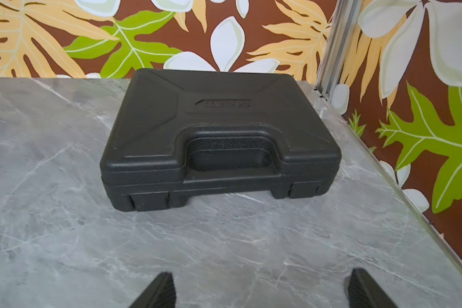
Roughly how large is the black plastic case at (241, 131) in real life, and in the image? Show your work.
Real size ≈ 22.2 cm
Opposite edges: (107, 143), (323, 124)
Apparent size = √((323 − 107)² + (143 − 124)²) = 217 px
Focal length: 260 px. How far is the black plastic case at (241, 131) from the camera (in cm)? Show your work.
Depth = focal length × real size / apparent size = 260 × 22.2 / 217 = 26.6 cm
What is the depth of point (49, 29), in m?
0.410
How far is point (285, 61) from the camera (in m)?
0.542
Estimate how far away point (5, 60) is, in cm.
42.0
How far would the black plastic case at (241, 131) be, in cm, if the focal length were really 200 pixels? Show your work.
Depth = focal length × real size / apparent size = 200 × 22.2 / 217 = 20.5 cm
